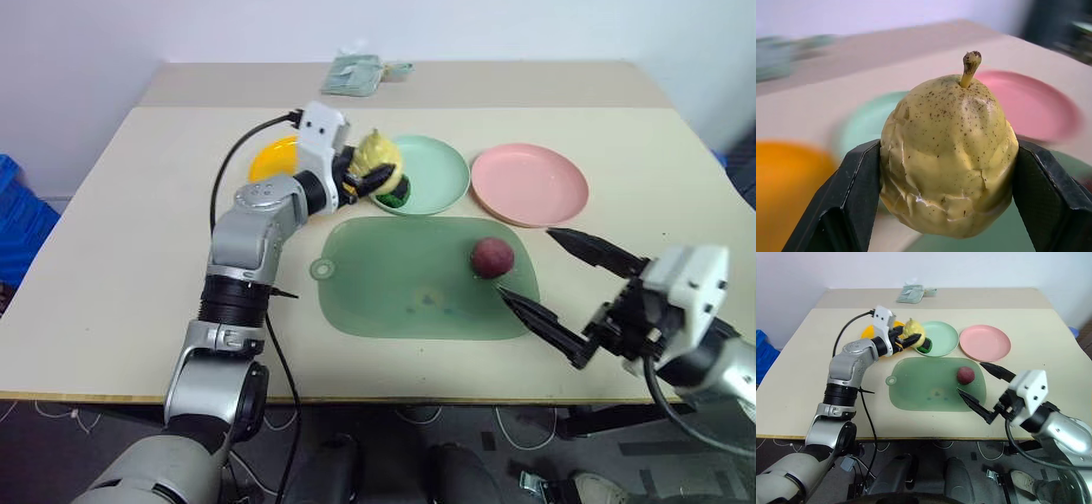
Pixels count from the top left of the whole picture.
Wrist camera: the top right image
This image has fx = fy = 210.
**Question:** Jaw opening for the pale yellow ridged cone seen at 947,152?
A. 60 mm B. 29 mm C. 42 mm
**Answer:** A

